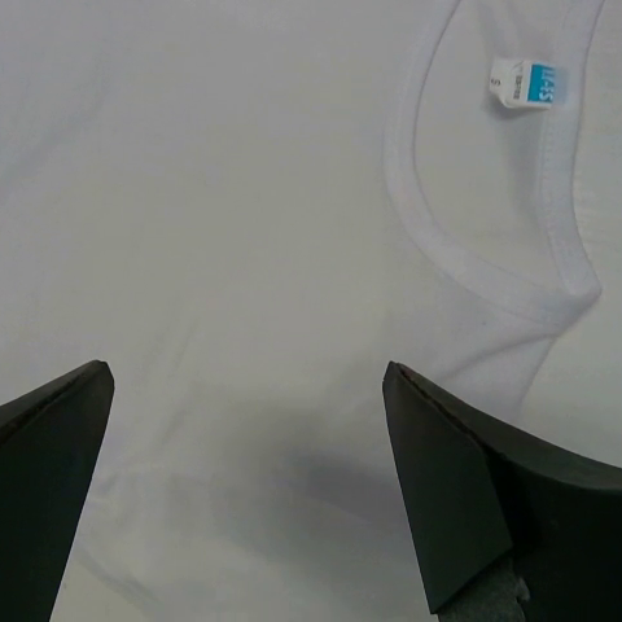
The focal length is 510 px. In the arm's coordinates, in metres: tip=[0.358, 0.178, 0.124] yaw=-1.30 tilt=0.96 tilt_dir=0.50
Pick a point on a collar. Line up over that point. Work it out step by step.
Collar: at (463, 252)
Where the gripper would land: (324, 359)
Gap right in the picture ≈ 0.065 m
Gap up in the picture ≈ 0.050 m
Picture right, in the arm's axes = (cos(yaw), sin(yaw)) = (cos(-1.30), sin(-1.30)) = (0.267, -0.964)
Picture up, in the arm's axes = (-sin(yaw), cos(yaw)) = (0.964, 0.267)
Move = gap right * picture right + gap up * picture up = 0.065 * (0.267, -0.964) + 0.050 * (0.964, 0.267) = (0.066, -0.049) m
New position = tip + move = (0.358, 0.178) + (0.066, -0.049) = (0.424, 0.129) m
Length of the move = sqrt(0.066^2 + (-0.049)^2) = 0.082 m
Lined up already (within 0.02 m)? 0.082 >= 0.02, so no
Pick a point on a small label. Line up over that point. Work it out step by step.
Small label: at (522, 83)
Where the gripper would land: (324, 359)
Gap right in the picture ≈ 0.092 m
Gap up in the picture ≈ 0.125 m
Picture right, in the arm's axes = (cos(yaw), sin(yaw)) = (cos(-1.30), sin(-1.30)) = (0.267, -0.964)
Picture up, in the arm's axes = (-sin(yaw), cos(yaw)) = (0.964, 0.267)
Move = gap right * picture right + gap up * picture up = 0.092 * (0.267, -0.964) + 0.125 * (0.964, 0.267) = (0.145, -0.055) m
New position = tip + move = (0.358, 0.178) + (0.145, -0.055) = (0.503, 0.123) m
Length of the move = sqrt(0.145^2 + (-0.055)^2) = 0.155 m
Lined up already (within 0.02 m)? 0.155 >= 0.02, so no
